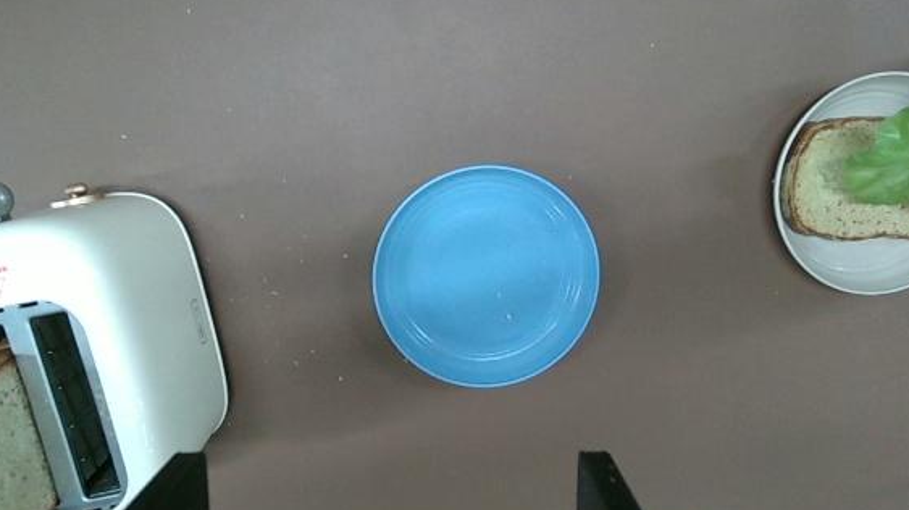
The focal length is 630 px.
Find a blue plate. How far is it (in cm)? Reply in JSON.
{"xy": [488, 268], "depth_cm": 55.9}
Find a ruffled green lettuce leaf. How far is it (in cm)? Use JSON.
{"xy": [901, 171], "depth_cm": 53.4}
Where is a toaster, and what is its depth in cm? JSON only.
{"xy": [91, 284], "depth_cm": 39.4}
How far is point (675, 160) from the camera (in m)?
0.559
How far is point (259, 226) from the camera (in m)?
0.551
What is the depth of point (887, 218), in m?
0.553
